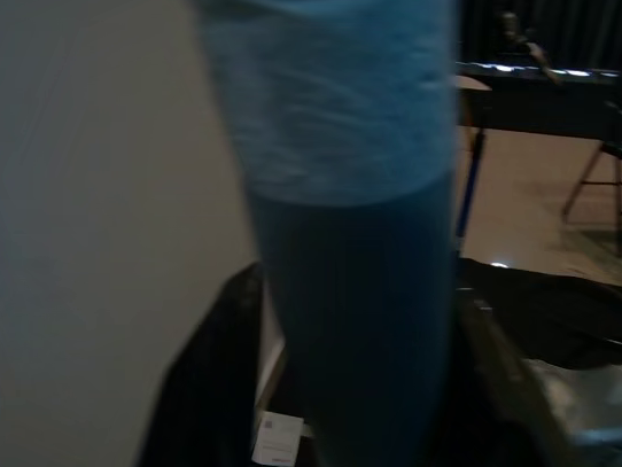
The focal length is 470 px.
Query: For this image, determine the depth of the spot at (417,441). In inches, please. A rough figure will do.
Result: about 3 in
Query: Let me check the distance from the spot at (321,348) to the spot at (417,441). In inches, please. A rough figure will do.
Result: about 1 in
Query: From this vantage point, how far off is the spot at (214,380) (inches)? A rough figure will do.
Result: about 3 in
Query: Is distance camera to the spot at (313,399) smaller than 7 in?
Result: yes
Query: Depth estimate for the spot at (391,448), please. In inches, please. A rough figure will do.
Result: about 3 in
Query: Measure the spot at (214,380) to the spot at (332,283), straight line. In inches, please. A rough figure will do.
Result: about 1 in
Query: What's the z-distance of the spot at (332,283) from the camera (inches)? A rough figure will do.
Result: about 2 in
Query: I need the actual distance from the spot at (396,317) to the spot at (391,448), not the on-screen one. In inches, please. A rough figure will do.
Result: about 1 in
